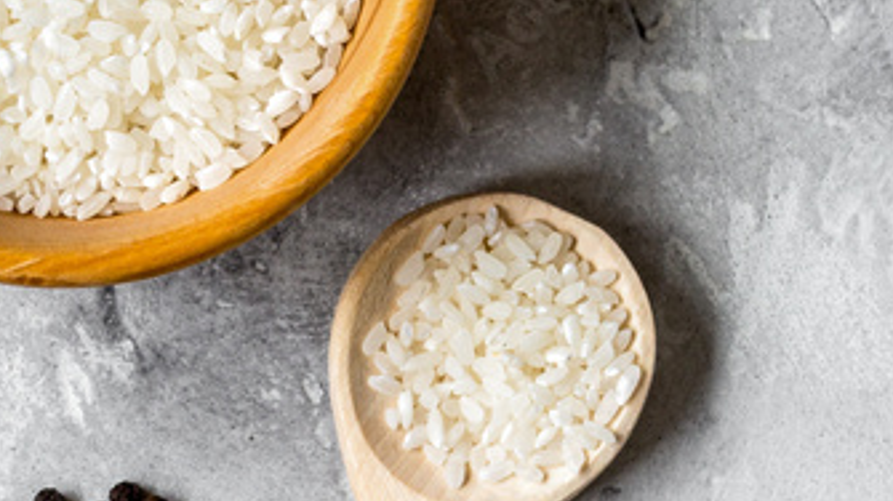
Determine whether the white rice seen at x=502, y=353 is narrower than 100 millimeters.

yes

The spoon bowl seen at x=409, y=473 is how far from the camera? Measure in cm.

approx. 37.6 centimeters

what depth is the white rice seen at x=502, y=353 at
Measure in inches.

approx. 14.7 inches

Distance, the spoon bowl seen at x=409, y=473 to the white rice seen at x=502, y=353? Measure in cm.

approx. 2.5 centimeters

